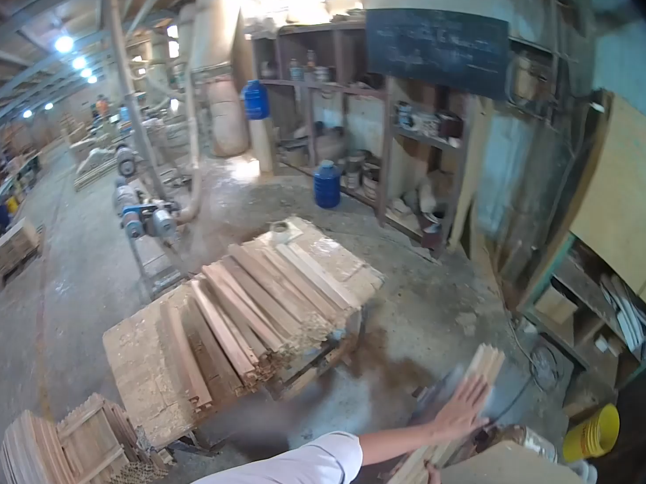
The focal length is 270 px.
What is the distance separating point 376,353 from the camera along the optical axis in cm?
154.1

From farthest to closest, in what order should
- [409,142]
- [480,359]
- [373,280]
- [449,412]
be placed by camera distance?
[409,142] > [373,280] > [480,359] > [449,412]

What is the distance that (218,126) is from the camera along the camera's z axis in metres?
3.33

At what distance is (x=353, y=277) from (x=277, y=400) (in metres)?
0.68

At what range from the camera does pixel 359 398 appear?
1.32 metres

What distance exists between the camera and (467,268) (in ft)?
6.41

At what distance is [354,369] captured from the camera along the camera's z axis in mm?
1460

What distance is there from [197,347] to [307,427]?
812mm

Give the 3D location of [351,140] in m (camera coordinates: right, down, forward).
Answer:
(0.309, -1.057, 2.700)

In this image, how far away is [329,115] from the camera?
9.115ft

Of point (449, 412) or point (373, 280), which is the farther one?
point (373, 280)

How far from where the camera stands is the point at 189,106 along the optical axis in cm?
329.8

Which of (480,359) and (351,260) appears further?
(351,260)

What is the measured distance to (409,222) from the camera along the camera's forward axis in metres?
2.20

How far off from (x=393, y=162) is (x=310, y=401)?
1831 mm

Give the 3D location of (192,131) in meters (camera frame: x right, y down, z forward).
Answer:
(-1.711, -1.504, 3.112)

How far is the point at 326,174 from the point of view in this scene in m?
2.38

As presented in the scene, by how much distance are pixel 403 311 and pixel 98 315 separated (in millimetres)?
2404

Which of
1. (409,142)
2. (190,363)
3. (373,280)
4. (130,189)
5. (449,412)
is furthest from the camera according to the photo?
(409,142)

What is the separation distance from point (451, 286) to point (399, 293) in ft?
1.41

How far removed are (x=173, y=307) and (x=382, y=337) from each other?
123.8 centimetres

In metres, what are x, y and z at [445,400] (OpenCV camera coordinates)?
(0.313, 0.386, 0.540)

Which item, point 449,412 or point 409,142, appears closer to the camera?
point 449,412
